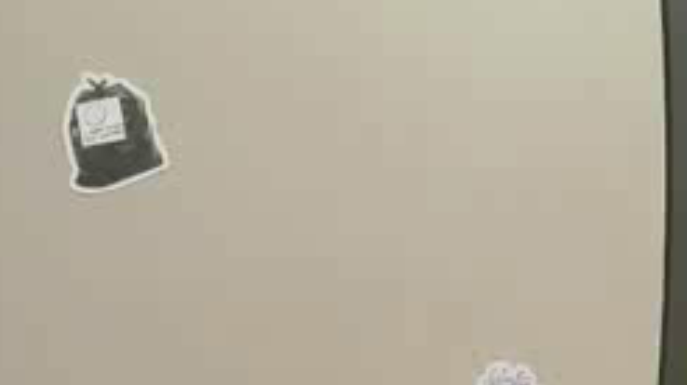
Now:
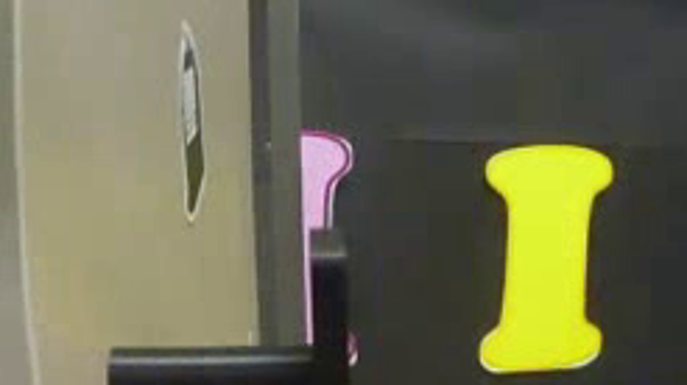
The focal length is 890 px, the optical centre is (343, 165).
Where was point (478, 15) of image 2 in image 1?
hidden
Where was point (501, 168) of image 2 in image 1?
out of view
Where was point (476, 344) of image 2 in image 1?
out of view
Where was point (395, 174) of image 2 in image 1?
hidden
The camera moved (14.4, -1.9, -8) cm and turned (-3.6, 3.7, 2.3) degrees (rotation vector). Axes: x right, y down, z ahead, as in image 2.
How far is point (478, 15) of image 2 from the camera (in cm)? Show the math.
Match in image 1: hidden, so can't triangulate
Depth by eye: about 101.7 cm
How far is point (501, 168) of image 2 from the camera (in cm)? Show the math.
Match in image 1: out of view, so can't triangulate
Depth by eye: about 103.5 cm
